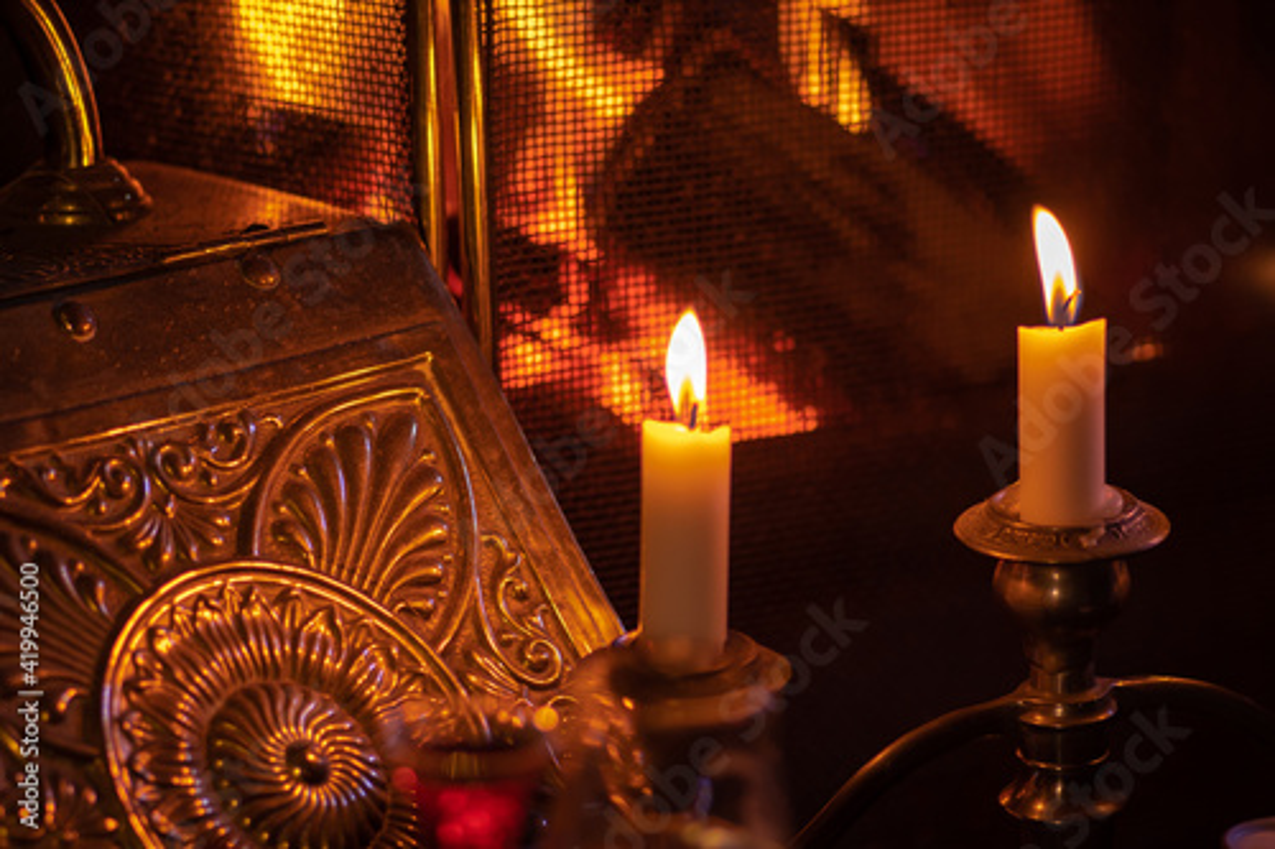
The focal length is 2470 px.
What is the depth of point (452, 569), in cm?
77.4
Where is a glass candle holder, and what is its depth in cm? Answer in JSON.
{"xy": [473, 771], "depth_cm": 63.8}
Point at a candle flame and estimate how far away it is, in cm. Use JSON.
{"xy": [1056, 268], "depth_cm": 66.1}
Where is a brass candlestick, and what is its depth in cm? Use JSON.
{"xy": [671, 748], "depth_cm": 56.5}
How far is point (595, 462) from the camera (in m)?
0.953
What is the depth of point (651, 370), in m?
0.958
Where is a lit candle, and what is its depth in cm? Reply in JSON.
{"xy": [684, 518], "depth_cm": 58.4}
